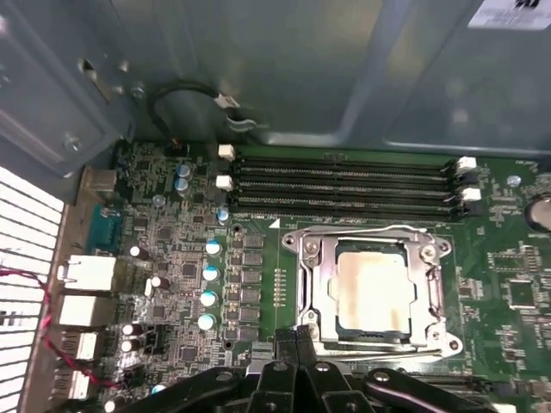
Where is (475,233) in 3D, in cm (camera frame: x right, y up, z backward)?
(12.5, -1.5, -21.0)

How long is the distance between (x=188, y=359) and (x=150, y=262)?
0.059 m

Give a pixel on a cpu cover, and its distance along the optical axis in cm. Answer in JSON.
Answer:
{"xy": [370, 242], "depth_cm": 20.3}

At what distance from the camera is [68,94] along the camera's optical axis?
132 millimetres

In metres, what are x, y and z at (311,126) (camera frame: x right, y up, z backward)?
(0.023, 0.051, -0.209)

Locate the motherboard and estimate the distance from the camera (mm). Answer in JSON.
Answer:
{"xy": [190, 224], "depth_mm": 207}

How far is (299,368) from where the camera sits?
0.116 m

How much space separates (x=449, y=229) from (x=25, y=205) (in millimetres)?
226

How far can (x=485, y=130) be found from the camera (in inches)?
7.87

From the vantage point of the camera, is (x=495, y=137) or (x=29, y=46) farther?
(x=495, y=137)

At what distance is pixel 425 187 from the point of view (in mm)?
215

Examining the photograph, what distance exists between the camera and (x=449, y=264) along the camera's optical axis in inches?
8.04

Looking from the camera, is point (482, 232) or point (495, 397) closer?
point (495, 397)

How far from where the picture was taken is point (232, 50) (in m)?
0.152

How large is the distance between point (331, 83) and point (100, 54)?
0.105 m

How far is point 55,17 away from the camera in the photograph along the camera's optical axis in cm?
11.5

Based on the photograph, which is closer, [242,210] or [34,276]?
[34,276]

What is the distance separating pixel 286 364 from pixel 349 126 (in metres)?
0.142

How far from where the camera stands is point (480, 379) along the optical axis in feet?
0.596
